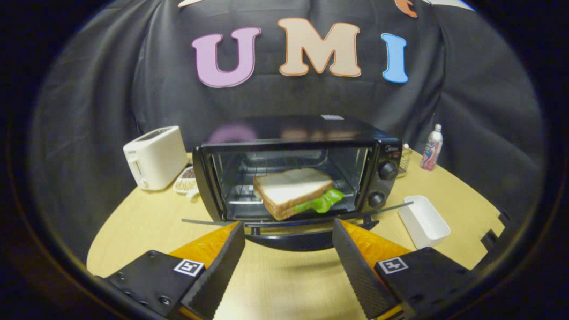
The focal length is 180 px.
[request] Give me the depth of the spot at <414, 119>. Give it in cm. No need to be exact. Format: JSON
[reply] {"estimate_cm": 74}
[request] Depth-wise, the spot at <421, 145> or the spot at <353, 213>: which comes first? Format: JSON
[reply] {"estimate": "spot at <353, 213>"}
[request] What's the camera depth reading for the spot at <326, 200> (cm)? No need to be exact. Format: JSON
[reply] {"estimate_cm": 27}
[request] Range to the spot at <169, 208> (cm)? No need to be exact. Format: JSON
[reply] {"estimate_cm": 35}
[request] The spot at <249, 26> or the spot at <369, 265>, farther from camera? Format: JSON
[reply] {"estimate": "spot at <249, 26>"}
